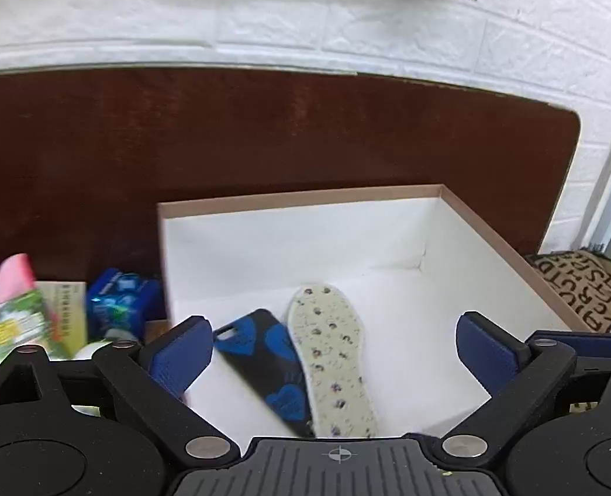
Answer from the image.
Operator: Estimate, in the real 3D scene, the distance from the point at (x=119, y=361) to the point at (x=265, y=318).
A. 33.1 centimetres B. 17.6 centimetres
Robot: A
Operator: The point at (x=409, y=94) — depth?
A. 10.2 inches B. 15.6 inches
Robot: B
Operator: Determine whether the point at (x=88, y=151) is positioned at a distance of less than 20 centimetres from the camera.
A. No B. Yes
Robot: A
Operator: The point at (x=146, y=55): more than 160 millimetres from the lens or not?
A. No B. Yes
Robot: B
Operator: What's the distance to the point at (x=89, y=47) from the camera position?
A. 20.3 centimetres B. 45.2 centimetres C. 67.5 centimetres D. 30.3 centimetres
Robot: D
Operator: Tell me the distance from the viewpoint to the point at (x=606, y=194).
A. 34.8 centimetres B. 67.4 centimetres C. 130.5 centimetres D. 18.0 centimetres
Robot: B
